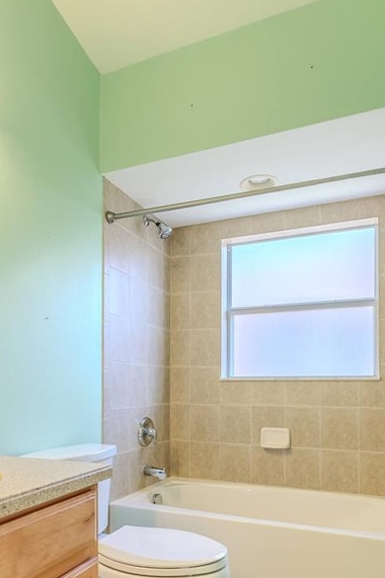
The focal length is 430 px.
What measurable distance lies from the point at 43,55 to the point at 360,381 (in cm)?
230

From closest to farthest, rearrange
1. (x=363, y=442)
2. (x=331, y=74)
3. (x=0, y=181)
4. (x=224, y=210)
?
(x=0, y=181)
(x=331, y=74)
(x=363, y=442)
(x=224, y=210)

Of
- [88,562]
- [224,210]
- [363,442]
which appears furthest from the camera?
[224,210]

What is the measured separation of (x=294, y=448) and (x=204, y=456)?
23.7 inches

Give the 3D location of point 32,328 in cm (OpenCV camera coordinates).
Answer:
(-65, 17, 172)

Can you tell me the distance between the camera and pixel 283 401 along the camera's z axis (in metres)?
2.66

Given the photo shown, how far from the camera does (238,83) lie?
7.00 feet

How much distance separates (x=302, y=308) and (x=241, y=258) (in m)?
0.54

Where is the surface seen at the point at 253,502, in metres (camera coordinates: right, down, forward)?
(0.38, 1.32, 2.47)

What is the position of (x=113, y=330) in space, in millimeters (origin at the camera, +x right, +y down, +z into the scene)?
(-429, 237, 2308)

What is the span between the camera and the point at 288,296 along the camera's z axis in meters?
2.88

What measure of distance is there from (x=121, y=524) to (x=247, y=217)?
6.73 feet

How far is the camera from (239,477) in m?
2.64

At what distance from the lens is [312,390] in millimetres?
2608

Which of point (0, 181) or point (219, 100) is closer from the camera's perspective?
point (0, 181)

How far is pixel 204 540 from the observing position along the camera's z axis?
4.95 ft

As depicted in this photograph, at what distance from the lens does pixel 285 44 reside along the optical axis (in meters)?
2.08

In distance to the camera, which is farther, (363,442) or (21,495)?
(363,442)

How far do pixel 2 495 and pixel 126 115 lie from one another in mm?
2005

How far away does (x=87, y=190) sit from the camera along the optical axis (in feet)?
7.26

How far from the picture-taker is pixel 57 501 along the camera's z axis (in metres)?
0.92

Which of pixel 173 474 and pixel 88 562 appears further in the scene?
pixel 173 474

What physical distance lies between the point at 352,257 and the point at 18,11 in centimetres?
208
